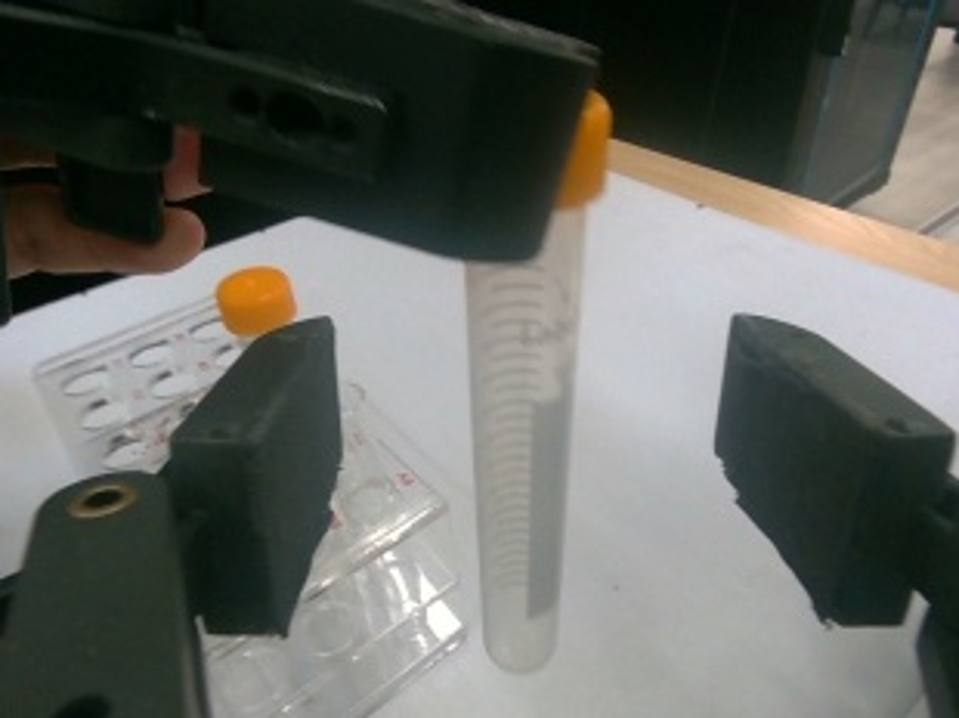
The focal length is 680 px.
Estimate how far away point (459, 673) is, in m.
0.22
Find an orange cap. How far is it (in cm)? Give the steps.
Position in the image: (258, 301)
Endpoints: (219, 311), (288, 291)
Apparent size = sqrt((288 - 219)^2 + (311 - 291)^2) = 72 px
Real size ≈ 1.9 cm
Distance from the camera = focal length * real size / apparent size = 680 * 1.9 / 72 = 17.9 cm
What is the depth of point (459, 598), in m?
0.25
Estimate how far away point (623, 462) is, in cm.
29.4
